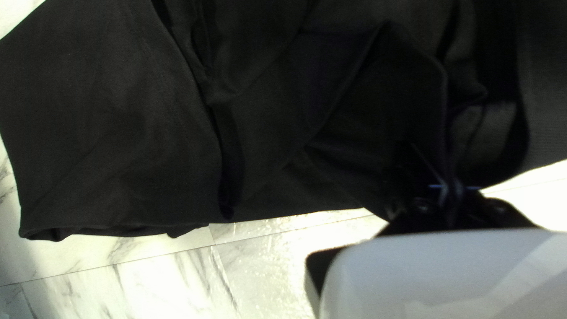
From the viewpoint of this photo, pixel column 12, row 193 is 357 mm away.
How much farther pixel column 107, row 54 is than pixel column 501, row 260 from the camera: 129 mm.
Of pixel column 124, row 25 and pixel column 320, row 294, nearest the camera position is pixel column 320, row 294.
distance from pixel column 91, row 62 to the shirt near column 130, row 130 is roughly 50 mm
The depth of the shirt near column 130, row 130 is 210 mm.
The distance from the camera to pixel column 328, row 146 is 186 mm.
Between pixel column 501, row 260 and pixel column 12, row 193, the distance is 454 mm.
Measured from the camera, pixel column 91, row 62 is 206 mm away.
